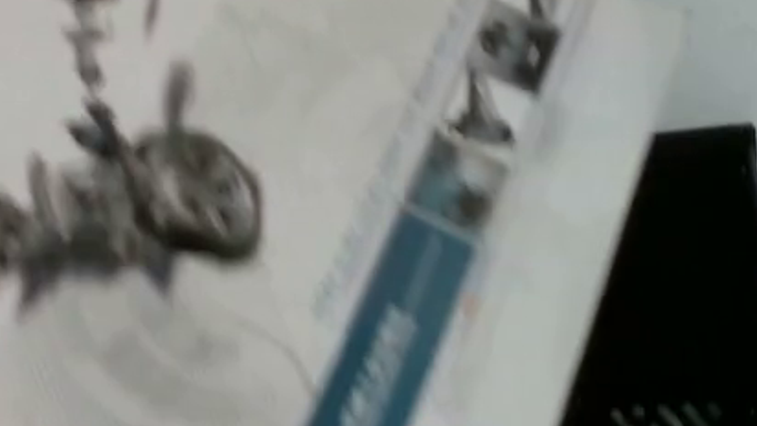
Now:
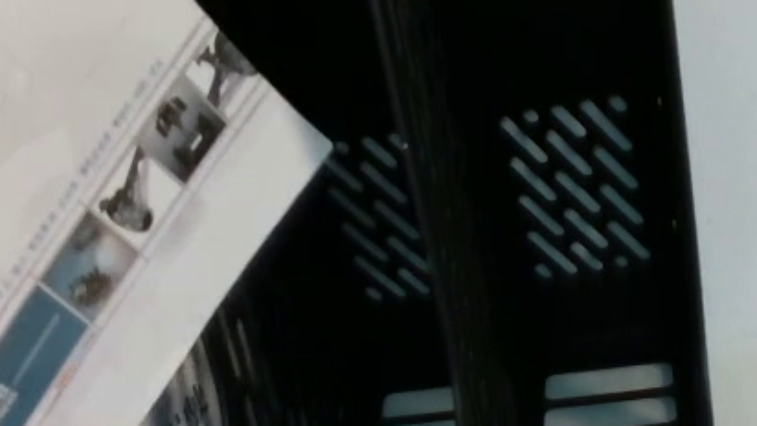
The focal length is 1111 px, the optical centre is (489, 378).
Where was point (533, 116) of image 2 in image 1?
[640, 411]
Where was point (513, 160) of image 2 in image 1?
out of view
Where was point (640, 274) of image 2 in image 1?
out of view
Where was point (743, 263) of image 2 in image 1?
out of view
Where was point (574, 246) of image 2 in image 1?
out of view
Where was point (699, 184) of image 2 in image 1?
out of view
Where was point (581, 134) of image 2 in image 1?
out of view
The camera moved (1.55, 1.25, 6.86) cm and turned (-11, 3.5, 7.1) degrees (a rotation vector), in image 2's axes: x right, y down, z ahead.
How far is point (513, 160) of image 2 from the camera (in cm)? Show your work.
Match in image 1: out of view, so can't triangulate
Depth ≈ 45.4 cm
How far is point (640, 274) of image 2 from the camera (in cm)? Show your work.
Match in image 1: out of view, so can't triangulate
Depth ≈ 48.9 cm
